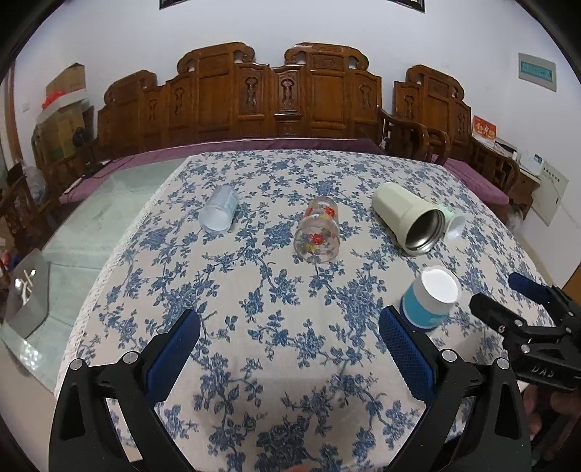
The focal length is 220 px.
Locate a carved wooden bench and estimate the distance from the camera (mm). x=275, y=97, 1129mm
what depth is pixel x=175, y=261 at 321mm.
